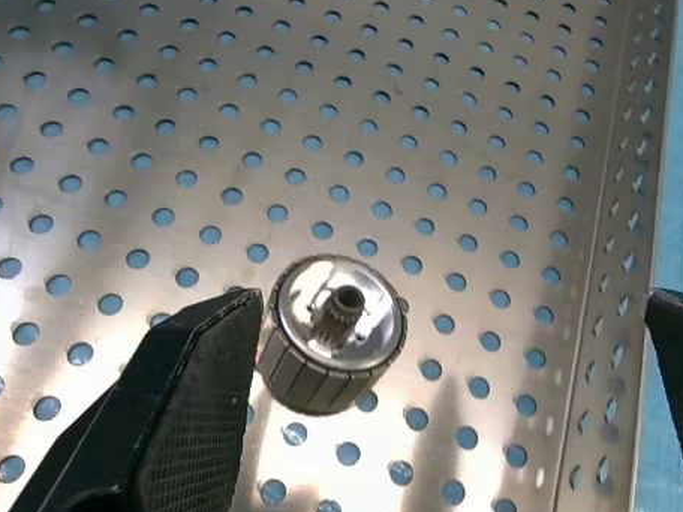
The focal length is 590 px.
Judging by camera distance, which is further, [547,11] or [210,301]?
[547,11]

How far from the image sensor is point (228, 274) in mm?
167

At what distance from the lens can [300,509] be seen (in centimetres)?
14.5

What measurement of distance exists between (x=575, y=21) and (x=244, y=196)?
165 mm

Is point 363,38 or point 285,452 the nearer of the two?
point 285,452

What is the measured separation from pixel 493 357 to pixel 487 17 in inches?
5.65

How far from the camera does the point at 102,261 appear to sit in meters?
0.164

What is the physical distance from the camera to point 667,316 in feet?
0.307

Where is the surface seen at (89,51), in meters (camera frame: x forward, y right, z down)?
(0.193, -0.082, -0.066)

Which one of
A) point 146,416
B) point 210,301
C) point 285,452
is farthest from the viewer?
point 285,452

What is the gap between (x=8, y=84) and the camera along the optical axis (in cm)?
18.3

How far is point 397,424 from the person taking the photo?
15.7cm

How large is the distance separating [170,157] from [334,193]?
51mm

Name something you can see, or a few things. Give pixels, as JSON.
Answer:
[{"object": "upright roller", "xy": [333, 333]}]

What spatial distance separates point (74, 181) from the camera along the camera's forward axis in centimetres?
17.3

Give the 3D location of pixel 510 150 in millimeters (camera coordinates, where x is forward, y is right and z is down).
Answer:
(205, 60, -38)

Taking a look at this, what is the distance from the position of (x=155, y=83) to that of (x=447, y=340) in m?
0.125

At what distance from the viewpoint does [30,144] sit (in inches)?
6.89
